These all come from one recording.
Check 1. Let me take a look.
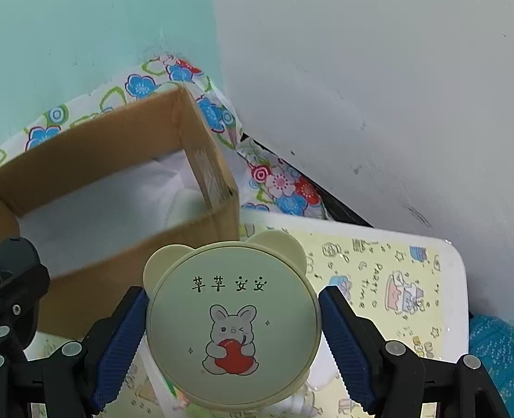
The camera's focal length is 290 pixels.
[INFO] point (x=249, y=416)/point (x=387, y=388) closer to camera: point (x=387, y=388)
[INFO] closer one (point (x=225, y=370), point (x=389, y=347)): point (x=389, y=347)
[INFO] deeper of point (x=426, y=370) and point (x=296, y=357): point (x=296, y=357)
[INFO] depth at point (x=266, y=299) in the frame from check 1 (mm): 110
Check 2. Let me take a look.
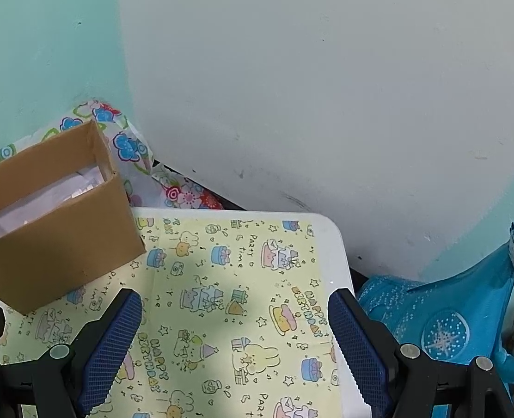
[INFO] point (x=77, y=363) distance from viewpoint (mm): 62
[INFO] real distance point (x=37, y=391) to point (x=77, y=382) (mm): 13
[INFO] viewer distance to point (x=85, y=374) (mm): 59
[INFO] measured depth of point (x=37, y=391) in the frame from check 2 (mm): 45
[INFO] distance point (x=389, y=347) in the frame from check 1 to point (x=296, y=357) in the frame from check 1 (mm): 44
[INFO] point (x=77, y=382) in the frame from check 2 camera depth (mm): 56
